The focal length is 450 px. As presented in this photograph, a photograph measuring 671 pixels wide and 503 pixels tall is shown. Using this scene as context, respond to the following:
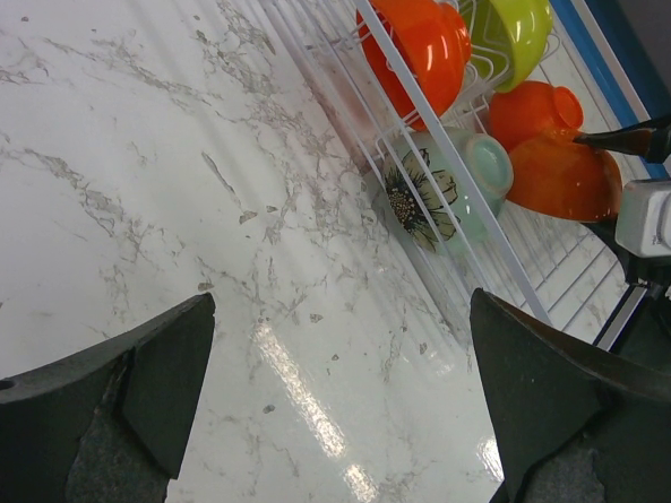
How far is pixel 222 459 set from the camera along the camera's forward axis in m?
0.282

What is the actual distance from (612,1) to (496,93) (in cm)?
49.1

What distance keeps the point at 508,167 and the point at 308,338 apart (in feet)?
0.705

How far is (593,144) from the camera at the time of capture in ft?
1.181

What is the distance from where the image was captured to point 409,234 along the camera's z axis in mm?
405

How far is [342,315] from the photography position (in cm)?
35.0

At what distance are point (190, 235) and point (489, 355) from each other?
0.237 meters

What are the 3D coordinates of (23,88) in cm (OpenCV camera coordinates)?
(-19.9, -10.4, 28.3)

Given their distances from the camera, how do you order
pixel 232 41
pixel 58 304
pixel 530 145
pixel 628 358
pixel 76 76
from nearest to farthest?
pixel 58 304 < pixel 76 76 < pixel 232 41 < pixel 530 145 < pixel 628 358

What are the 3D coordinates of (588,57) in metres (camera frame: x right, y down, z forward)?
(0.392, -0.301, 0.667)

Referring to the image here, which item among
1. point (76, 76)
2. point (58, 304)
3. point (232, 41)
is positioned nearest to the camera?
point (58, 304)

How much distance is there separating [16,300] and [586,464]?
0.939 ft

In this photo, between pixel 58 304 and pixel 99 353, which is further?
pixel 58 304

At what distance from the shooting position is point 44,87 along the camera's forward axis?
0.289 meters

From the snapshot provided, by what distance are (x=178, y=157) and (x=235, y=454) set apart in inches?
8.17

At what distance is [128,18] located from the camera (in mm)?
329

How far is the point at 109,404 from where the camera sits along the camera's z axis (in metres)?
0.085

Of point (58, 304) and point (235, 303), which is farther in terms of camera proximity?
point (235, 303)

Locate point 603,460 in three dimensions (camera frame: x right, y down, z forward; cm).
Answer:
(4.4, 3.4, 7.1)

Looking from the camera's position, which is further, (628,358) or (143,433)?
(628,358)

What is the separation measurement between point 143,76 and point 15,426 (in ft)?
1.041

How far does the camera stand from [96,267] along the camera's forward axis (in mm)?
277

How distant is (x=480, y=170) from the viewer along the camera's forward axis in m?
0.344
